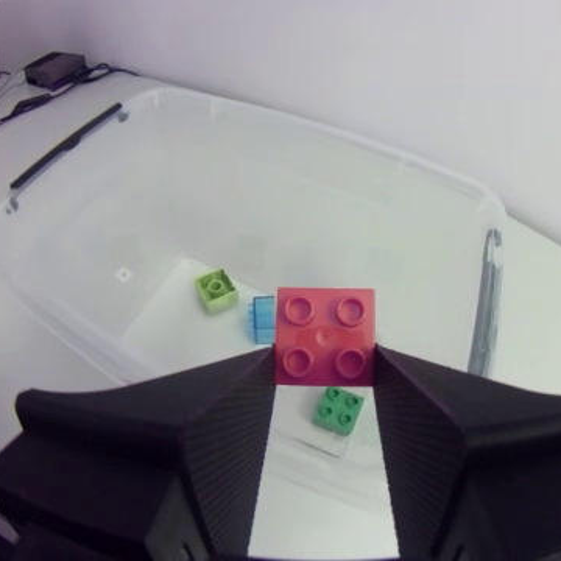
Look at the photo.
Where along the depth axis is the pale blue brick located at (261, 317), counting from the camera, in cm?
29.3
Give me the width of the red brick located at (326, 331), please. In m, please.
0.030
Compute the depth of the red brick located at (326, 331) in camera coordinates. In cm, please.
10.4
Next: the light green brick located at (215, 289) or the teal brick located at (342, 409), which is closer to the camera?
teal brick
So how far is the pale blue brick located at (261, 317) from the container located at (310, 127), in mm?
160
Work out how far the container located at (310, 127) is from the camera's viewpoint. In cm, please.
22.0
